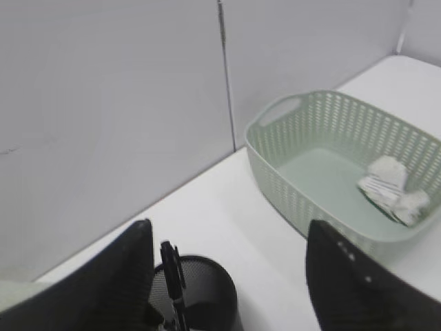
how much further does the gripper need to advance to be level with the waste paper at (393, 190)
Report lengths in centimetres. Number only. 25.2
For the waste paper at (393, 190), what's the left/right correction for the gripper in centimetres? Number only. Use signs: + is right. 19.4
